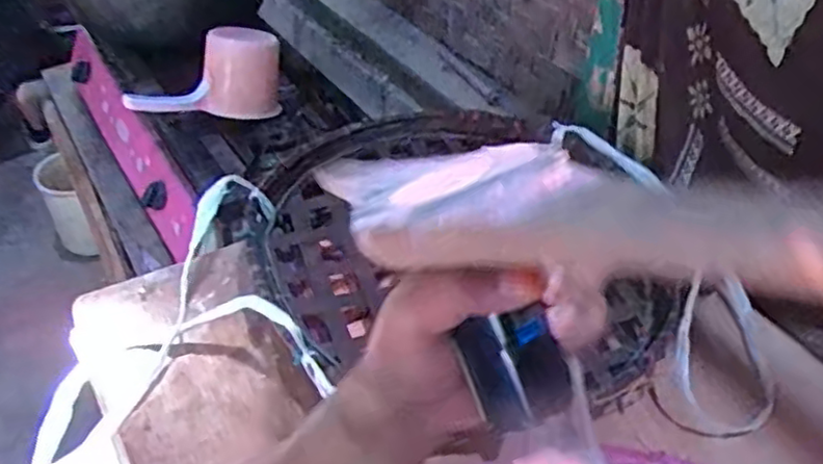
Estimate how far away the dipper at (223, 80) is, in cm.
120.4
